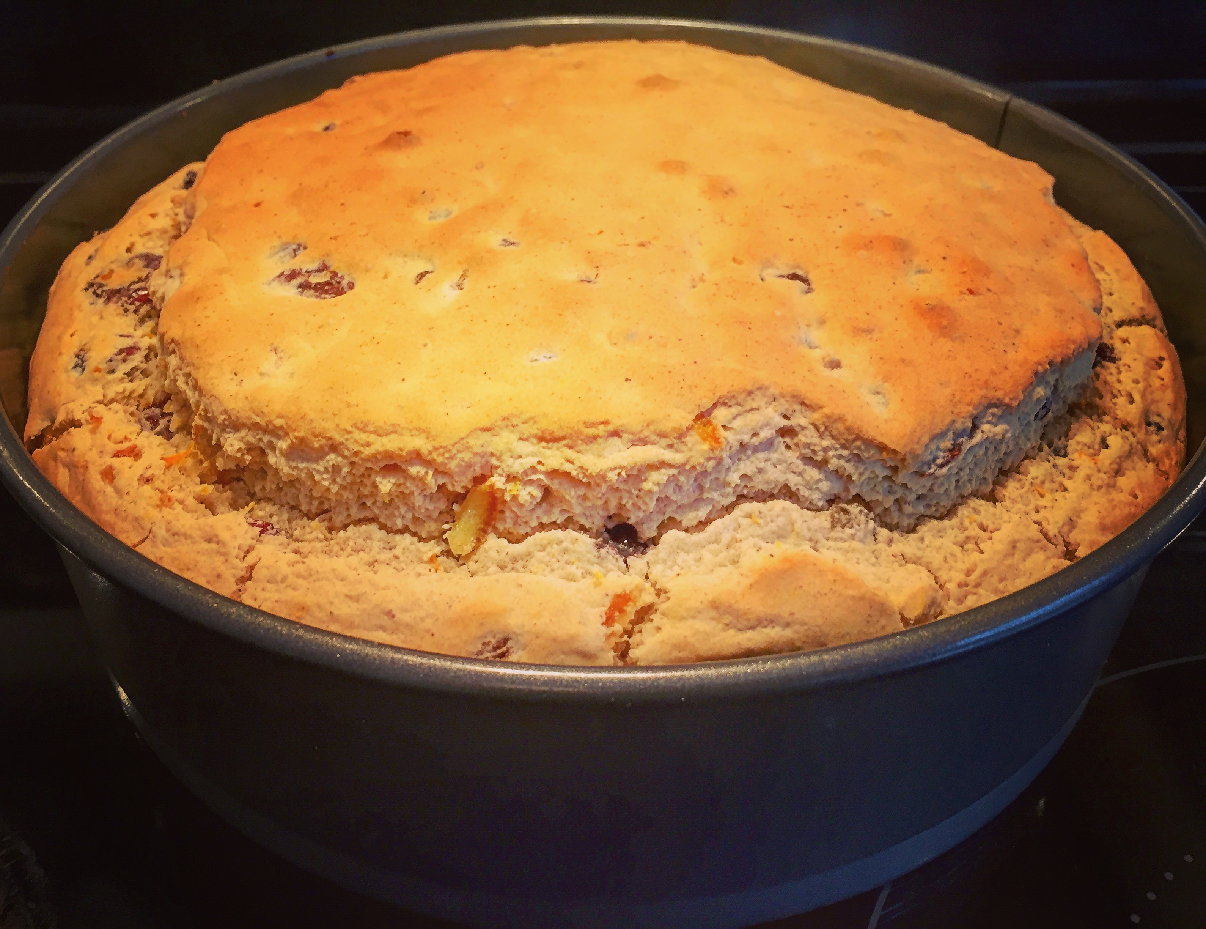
The candied orange peel piece at (473, 519) appears at a camera distance of 250 millimeters.
Measured end to end, the baked bread loaf at (609, 362) is approximately 221 millimeters.
The physical width of the dried cranberry piece at (316, 281) comes out to 7 millimeters.
The actual length of the dried cranberry piece at (316, 281) is close to 17 millimeters.
A grasp on the candied orange peel piece at (473, 519) requires a jaw opening of about 6 millimeters.
